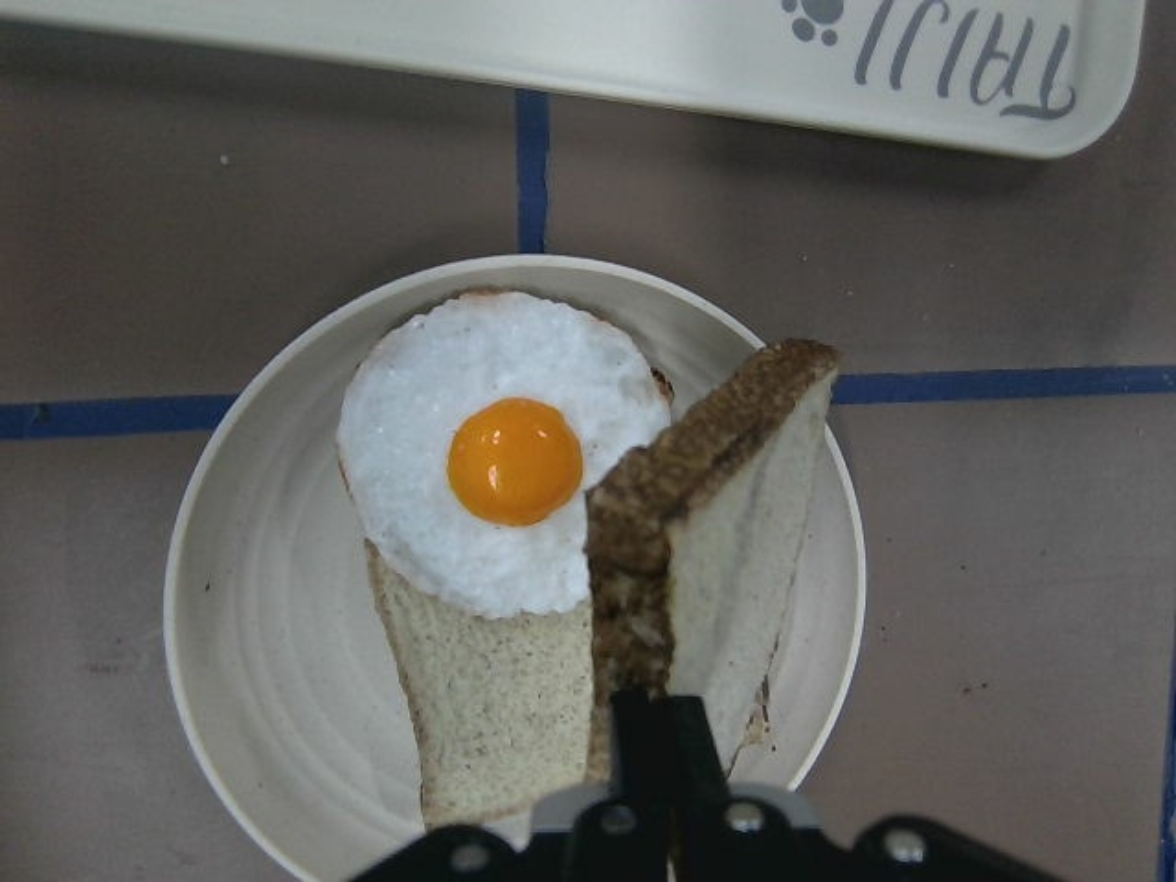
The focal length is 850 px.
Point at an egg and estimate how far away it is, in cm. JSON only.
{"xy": [508, 452], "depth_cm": 22.6}
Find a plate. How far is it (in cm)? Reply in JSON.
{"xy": [241, 625], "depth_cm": 23.6}
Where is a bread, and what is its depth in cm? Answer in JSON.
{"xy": [735, 515], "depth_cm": 16.7}
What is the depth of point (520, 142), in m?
0.252
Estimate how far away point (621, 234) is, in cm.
26.1
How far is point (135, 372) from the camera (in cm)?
23.8
